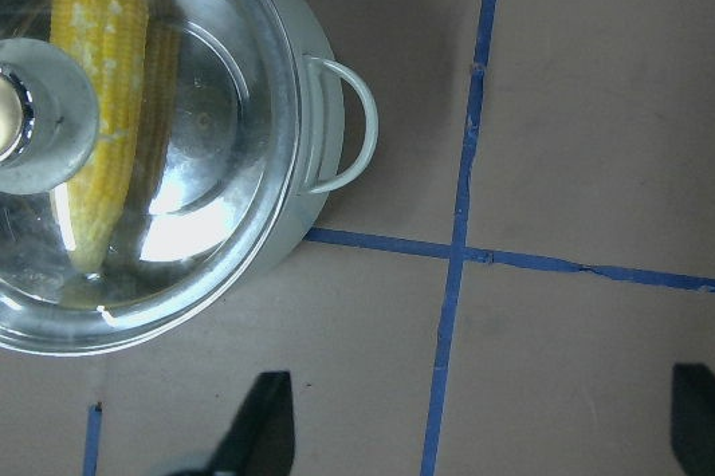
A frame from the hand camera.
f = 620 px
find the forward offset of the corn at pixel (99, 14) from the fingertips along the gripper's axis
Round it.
roughly 0.21 m
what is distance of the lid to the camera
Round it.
roughly 0.39 m
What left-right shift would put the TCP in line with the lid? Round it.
left: 0.19 m
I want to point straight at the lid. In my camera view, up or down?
up
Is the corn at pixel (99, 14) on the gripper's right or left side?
left
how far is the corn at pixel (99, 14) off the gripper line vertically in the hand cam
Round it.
up: 0.12 m
